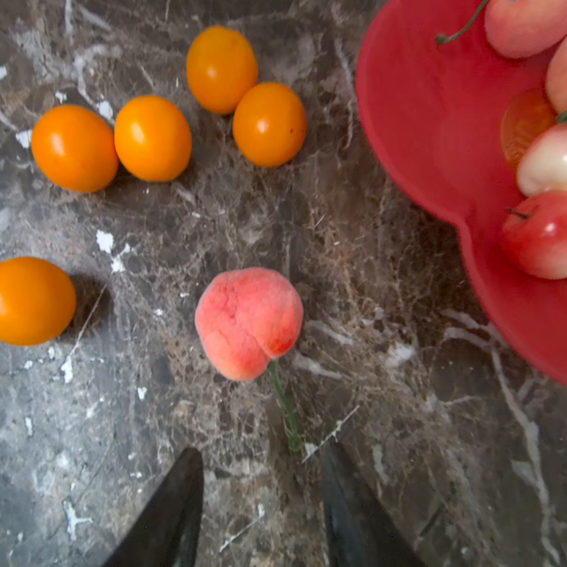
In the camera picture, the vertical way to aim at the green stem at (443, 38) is up.
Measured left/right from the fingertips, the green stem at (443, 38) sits 9.1 centimetres right.
